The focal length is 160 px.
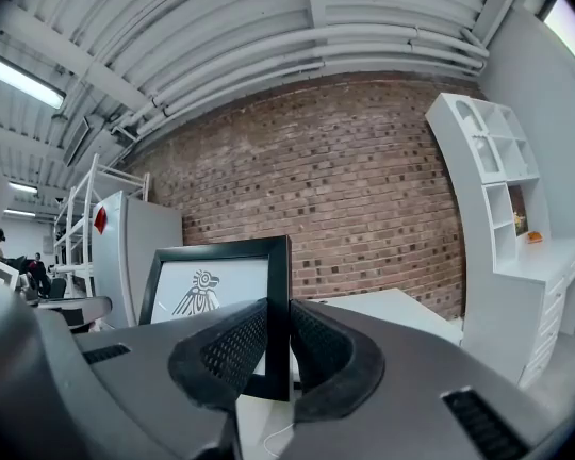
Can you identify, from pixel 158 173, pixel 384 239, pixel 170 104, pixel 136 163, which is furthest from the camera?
pixel 136 163

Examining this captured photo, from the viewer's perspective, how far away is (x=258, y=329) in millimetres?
98

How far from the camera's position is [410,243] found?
2.996ft

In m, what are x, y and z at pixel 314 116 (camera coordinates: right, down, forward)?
(0.218, -0.877, 1.084)

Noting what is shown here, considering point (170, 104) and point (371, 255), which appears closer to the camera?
point (371, 255)

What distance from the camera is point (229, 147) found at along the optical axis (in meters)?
1.207

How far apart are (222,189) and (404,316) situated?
137.9 centimetres

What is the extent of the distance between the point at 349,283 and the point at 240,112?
1.646 metres

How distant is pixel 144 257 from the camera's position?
2.617 feet

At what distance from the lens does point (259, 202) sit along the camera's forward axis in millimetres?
1126

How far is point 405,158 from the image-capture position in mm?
942

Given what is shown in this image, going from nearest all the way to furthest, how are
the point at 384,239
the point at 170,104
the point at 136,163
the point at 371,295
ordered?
the point at 371,295
the point at 384,239
the point at 170,104
the point at 136,163

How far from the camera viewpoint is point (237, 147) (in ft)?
3.907

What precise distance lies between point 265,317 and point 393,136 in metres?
1.384

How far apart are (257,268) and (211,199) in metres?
1.265

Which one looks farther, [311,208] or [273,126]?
[273,126]

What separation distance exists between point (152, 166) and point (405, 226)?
242.9 cm

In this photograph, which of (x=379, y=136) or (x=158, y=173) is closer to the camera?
(x=379, y=136)

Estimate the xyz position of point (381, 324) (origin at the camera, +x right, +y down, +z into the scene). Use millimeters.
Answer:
(51, 51, 74)

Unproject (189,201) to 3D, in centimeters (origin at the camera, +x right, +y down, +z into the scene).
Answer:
(-85.7, -24.3, 125.4)

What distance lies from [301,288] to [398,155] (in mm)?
1138

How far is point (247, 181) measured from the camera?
1154 millimetres

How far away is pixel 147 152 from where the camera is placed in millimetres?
1459
